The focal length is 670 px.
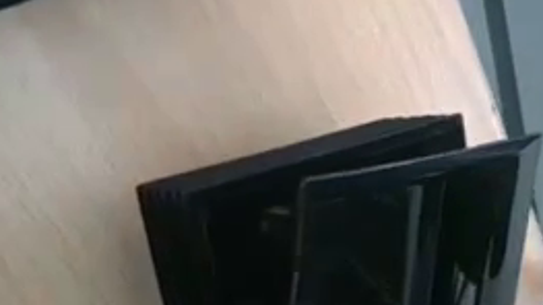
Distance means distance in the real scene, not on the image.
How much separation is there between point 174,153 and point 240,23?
1.26 inches

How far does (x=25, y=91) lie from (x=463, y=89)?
115 mm

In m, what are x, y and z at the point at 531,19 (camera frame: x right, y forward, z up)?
(0.669, 1.861, 0.339)

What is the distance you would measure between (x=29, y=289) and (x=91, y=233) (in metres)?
0.02

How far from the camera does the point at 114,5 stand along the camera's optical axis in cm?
13.1

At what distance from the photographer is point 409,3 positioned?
175 mm

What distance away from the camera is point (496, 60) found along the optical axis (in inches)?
70.29

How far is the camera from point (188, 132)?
0.457 ft

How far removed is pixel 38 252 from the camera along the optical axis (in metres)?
0.12

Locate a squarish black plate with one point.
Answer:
(347,262)

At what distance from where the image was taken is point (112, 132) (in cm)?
13.0

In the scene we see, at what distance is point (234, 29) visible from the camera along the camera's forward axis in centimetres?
14.6

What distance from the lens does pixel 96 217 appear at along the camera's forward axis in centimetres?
12.7

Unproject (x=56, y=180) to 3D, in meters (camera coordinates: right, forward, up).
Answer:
(-0.040, 0.123, -0.005)
